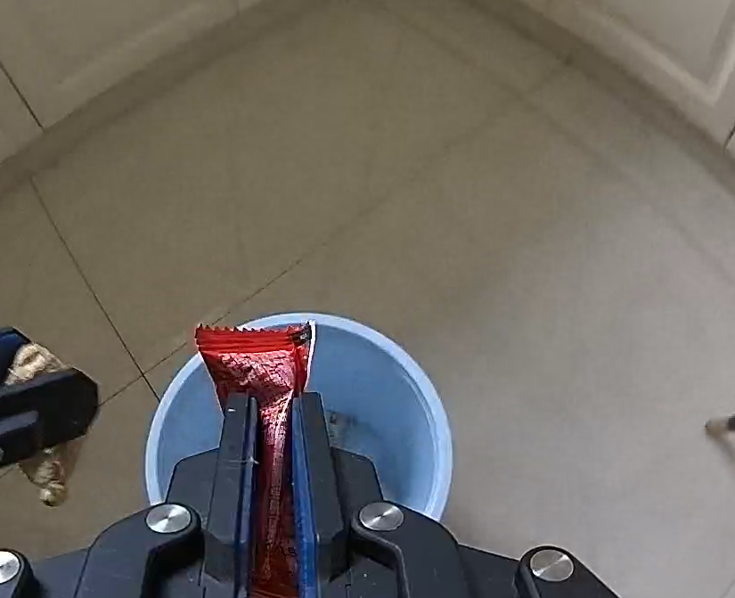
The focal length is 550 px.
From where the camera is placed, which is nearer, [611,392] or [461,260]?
[611,392]

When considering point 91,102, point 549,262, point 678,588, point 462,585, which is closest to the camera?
point 462,585

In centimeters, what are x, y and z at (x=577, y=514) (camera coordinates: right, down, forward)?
(25.0, 24.6, 56.9)

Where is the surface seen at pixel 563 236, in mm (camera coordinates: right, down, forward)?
(273, -82, 723)

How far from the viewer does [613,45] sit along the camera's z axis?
2.640 ft

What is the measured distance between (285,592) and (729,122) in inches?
36.32

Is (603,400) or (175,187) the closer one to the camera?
(603,400)

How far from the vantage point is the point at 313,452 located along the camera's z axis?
0.328 ft

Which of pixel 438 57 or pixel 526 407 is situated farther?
pixel 438 57

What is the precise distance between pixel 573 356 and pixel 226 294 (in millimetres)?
451

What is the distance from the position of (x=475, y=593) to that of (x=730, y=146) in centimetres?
93.7

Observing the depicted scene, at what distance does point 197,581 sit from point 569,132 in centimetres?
87.3

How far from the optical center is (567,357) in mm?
652

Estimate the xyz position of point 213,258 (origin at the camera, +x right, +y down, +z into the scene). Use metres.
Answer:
(-0.208, -0.054, 0.724)

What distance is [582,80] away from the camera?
86.0cm

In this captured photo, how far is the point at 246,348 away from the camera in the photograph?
0.132 meters

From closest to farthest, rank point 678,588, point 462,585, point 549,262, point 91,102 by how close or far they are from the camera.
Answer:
point 462,585 → point 678,588 → point 549,262 → point 91,102

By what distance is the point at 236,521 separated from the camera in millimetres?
80

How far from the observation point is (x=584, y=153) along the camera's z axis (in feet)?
2.592

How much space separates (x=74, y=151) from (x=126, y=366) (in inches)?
16.94

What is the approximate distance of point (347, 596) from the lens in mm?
70

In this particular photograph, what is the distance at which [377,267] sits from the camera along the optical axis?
712 millimetres

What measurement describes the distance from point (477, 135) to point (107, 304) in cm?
59.4
